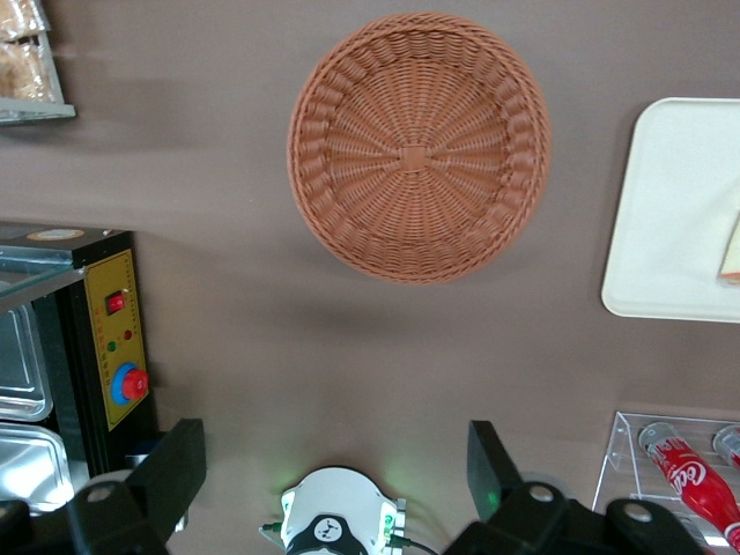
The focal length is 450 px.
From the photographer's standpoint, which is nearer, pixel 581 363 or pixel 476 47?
pixel 476 47

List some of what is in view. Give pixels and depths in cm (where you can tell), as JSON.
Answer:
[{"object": "sandwich", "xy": [731, 252]}, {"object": "empty basket", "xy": [417, 146], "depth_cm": 53.7}, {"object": "tray", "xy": [675, 220], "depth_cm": 54.7}]

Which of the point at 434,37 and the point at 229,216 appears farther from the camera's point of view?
the point at 229,216

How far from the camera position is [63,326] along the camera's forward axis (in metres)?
0.52

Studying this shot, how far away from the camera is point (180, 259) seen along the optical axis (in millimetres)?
627

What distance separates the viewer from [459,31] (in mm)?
455

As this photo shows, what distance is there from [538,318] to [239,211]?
42.6 cm

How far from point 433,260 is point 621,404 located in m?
0.35

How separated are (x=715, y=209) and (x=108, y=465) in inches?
33.77

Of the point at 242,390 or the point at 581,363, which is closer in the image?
the point at 581,363

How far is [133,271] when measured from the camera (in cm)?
63.8

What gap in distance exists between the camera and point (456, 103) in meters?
0.52

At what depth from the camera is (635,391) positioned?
24.64 inches

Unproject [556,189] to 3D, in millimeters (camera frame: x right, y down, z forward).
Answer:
(226, -116, 550)

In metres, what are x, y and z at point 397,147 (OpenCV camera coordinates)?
(0.029, -0.164, 0.540)

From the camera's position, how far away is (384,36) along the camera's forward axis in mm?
470

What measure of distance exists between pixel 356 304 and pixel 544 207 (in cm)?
27.4

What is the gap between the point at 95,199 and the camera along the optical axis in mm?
611
